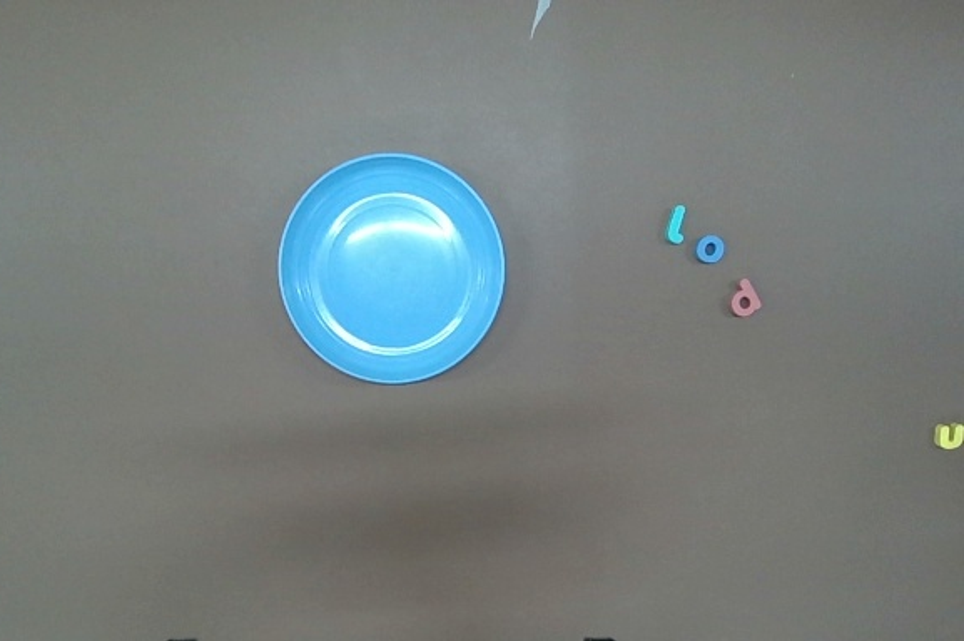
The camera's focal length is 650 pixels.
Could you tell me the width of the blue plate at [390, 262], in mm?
197
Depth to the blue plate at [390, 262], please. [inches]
23.0
